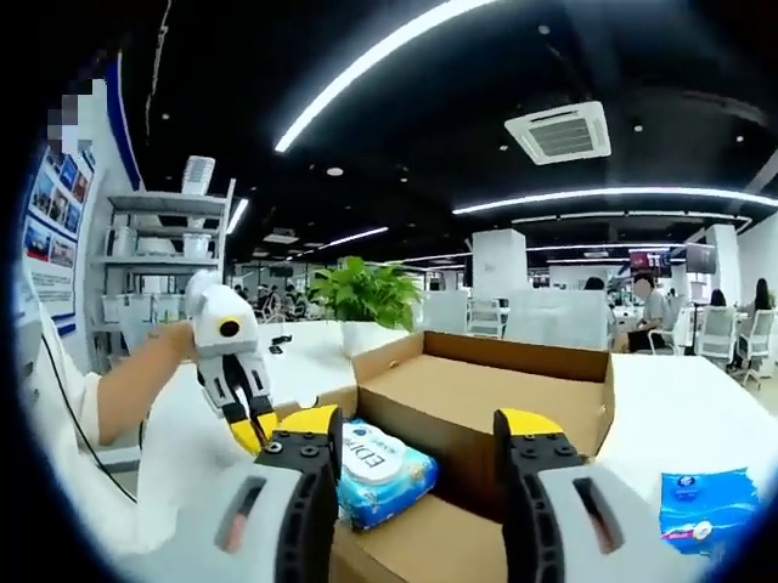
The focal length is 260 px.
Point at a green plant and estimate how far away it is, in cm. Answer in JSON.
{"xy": [360, 292], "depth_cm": 77.2}
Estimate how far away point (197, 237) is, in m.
1.796
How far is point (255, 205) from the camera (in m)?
3.922
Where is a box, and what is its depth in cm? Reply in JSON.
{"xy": [433, 388], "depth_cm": 30.5}
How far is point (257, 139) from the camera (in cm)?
219.1
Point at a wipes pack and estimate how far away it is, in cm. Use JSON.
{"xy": [384, 476], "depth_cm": 17.8}
